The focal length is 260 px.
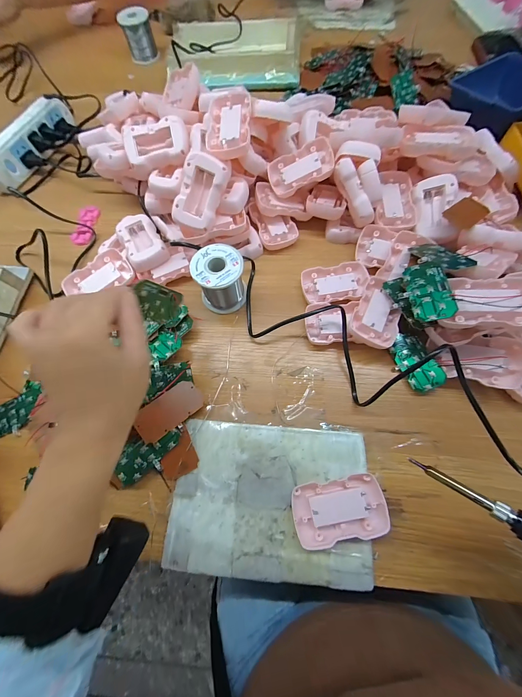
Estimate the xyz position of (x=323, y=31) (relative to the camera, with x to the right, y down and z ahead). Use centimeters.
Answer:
(13.6, -68.3, 57.2)

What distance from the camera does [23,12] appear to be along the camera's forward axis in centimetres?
56.3

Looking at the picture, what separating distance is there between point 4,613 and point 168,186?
432 millimetres

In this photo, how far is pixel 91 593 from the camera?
0.627ft

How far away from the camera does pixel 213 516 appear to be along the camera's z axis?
27.0 cm

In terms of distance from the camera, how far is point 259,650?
12.17 inches

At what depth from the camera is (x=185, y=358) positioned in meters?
0.339

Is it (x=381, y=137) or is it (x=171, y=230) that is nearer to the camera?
(x=381, y=137)

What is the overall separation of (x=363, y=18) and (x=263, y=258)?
675mm

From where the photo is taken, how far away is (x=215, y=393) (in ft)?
1.039

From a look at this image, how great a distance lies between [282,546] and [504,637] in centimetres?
110.8

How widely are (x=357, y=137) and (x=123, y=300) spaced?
35.1 cm

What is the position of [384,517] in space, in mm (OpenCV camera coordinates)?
(118, 161, 253)

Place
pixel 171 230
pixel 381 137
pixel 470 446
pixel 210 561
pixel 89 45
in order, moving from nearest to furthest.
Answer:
1. pixel 210 561
2. pixel 470 446
3. pixel 381 137
4. pixel 171 230
5. pixel 89 45

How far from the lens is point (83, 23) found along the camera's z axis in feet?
2.130

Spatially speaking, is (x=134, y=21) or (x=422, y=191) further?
(x=134, y=21)

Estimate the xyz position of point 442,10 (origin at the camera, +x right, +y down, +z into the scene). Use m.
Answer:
(0.393, -0.730, 0.574)

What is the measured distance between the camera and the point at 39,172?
468 millimetres

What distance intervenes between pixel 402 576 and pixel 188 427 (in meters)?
0.257

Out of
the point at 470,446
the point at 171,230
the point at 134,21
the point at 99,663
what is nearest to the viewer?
the point at 470,446

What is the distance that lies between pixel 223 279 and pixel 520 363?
0.327 m

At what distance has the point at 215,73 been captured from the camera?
0.519 meters
